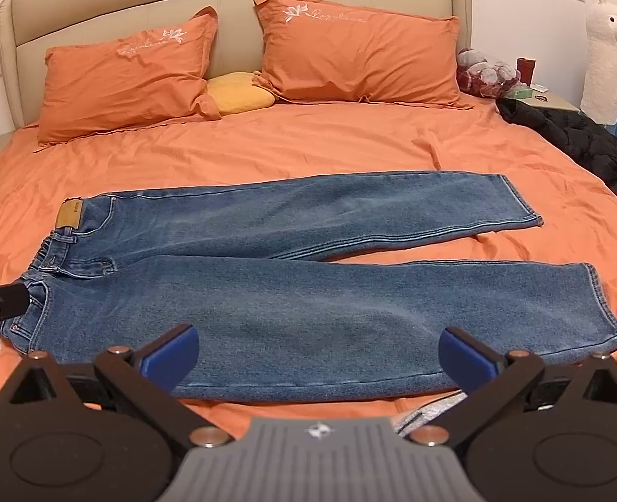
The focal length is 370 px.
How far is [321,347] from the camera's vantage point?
41.4 centimetres

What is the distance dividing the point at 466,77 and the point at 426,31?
0.207 metres

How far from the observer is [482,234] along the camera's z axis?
0.549 metres

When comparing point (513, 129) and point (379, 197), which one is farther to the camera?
point (513, 129)

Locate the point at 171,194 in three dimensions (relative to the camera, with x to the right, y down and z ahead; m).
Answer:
(-0.258, -0.104, 0.662)

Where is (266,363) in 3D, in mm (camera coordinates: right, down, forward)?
(-48, 125, 401)

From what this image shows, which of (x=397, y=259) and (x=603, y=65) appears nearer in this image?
(x=397, y=259)

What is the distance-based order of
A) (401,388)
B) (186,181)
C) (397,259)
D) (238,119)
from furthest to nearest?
(238,119), (186,181), (397,259), (401,388)

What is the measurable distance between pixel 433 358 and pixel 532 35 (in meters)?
1.564

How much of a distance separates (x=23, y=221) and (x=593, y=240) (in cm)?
113.3

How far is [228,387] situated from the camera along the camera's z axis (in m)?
0.376

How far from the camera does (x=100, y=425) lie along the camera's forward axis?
5.6 cm

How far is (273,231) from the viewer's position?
0.567m

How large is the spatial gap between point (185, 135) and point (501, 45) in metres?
1.295

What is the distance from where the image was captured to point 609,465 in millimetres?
38

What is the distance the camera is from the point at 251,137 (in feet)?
2.822

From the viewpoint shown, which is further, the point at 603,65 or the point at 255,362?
the point at 603,65

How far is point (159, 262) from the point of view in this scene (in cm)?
51.9

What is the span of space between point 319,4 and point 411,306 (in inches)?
40.71

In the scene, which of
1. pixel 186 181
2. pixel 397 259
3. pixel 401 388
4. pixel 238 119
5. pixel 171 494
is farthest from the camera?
pixel 238 119

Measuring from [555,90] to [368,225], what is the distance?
1.498 metres

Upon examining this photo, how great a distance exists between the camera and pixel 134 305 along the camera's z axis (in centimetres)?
47.1

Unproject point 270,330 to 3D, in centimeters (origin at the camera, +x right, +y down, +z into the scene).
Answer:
(-4.5, 9.4, 43.5)
